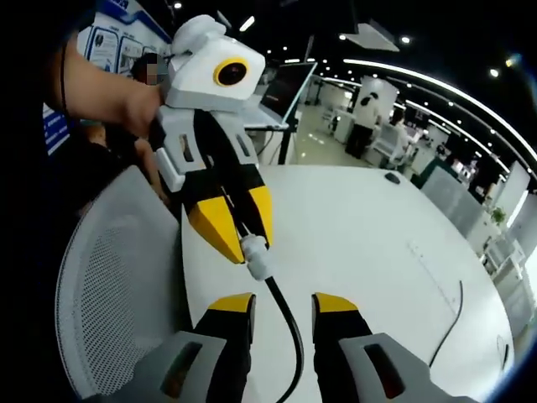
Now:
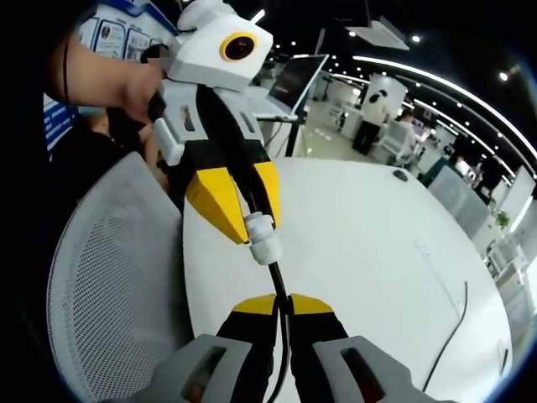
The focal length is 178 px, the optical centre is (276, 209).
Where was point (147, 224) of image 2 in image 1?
[147, 235]
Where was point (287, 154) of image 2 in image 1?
[280, 162]
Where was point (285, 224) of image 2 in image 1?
[279, 231]
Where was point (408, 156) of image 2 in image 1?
[401, 158]
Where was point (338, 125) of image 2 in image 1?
[331, 129]
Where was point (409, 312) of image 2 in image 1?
[404, 311]
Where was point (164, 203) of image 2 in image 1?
[163, 214]
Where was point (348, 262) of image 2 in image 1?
[341, 265]
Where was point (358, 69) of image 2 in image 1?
[349, 72]
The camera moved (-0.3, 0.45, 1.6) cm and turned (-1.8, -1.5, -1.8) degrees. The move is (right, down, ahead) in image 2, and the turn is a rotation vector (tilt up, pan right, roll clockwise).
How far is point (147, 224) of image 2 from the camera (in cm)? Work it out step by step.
Match in image 1: (147, 235)
Lens distortion: too large to triangulate
Estimated depth ≈ 23.3 cm
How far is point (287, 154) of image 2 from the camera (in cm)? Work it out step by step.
Match in image 1: (280, 162)
Lens distortion: small
Corrected for the turn = (280, 162) rotated by (1.8, 1.5, 1.8) degrees = (286, 156)
Parallax in y = 156 − 154 = 2 px, too small to triangulate
Estimated depth ≈ 77.4 cm
